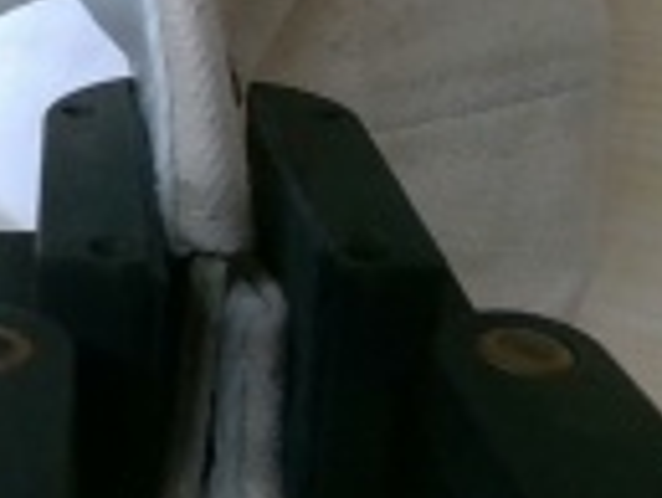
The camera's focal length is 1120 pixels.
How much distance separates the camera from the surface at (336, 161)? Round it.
0.09 m
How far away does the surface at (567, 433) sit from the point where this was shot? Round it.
0.07 m
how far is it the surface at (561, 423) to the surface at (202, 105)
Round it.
0.04 m
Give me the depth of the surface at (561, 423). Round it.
0.07 m
